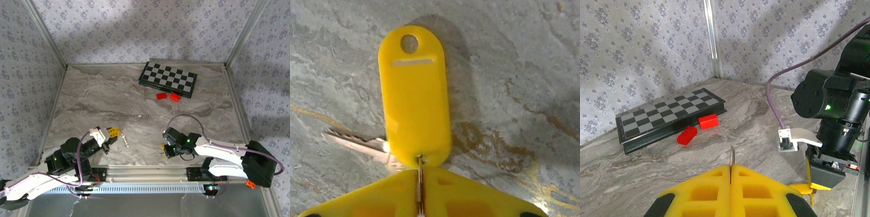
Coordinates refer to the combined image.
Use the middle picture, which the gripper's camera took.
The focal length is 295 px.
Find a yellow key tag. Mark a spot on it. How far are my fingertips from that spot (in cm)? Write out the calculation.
Where the fingertips would meet: at (421, 182), depth ≈ 9.3 cm
Yellow key tag: at (413, 94), depth ≈ 9.4 cm
Forward = object depth - fingertip depth = 9.4 - 9.3 = 0.1 cm
Right of the fingertips ≈ -0.2 cm
Down from the fingertips ≈ -2.8 cm
Total distance = √(forward² + right² + down²) = √(0.1² + (-0.2)² + (-2.8)²) = 2.8 cm
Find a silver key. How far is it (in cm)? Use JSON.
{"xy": [355, 140], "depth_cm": 10.9}
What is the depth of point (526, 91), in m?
0.090
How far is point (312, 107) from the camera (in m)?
0.111
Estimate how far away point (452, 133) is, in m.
0.099
